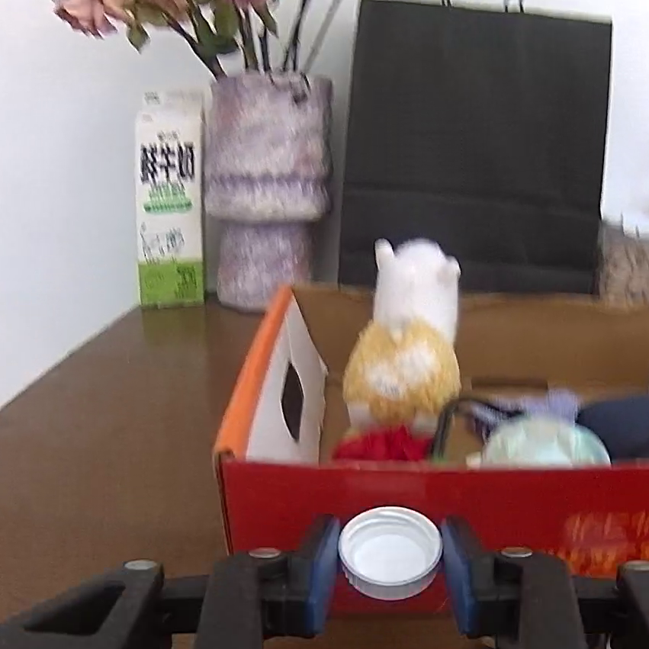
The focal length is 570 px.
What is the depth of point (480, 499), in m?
0.179
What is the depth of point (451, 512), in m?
0.180
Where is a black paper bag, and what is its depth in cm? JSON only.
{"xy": [477, 146], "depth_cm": 50.0}
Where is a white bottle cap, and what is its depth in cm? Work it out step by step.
Location: (391, 554)
Opposite edges: (390, 506), (390, 601)
Apparent size = 601 - 506 = 95 px
Physical size ≈ 2.4 cm
Distance = focal length · physical size / apparent size = 570 · 2.4 / 95 = 14.4 cm
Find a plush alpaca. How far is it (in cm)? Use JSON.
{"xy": [406, 367], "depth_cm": 25.7}
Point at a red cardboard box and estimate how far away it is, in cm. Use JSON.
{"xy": [550, 496], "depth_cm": 18.1}
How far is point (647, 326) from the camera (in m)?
0.394
